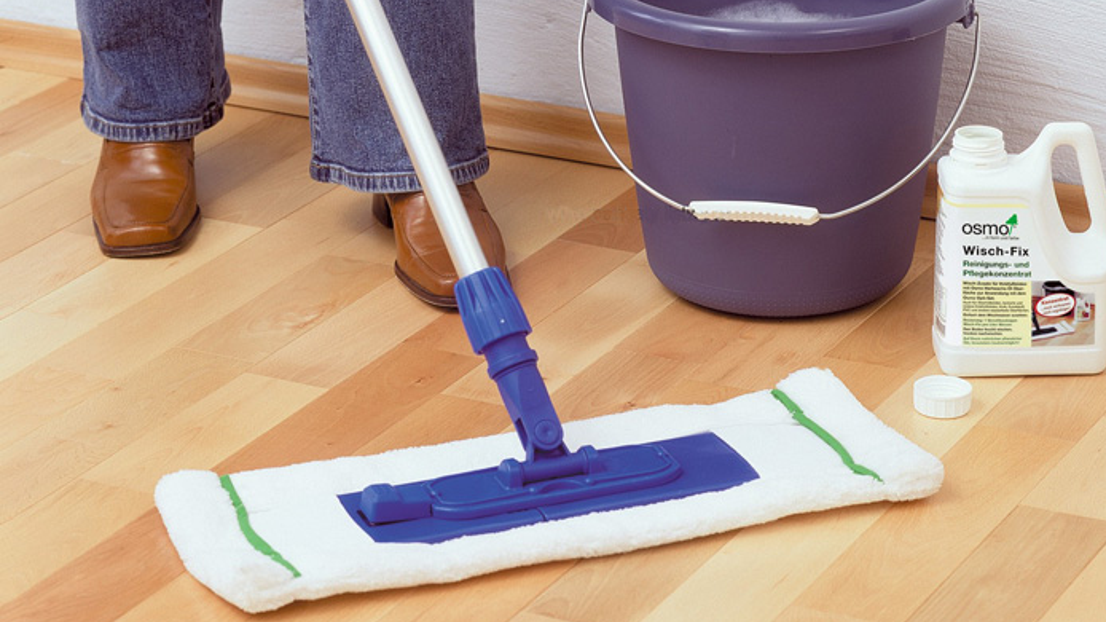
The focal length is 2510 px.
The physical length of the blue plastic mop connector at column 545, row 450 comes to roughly 28 centimeters.
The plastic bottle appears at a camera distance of 185 centimeters.
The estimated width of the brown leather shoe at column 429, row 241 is 10 centimeters.
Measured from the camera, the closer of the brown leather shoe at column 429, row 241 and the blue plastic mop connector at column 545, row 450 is the blue plastic mop connector.
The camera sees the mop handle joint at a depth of 168 centimeters.
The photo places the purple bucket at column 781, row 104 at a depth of 189 centimeters.
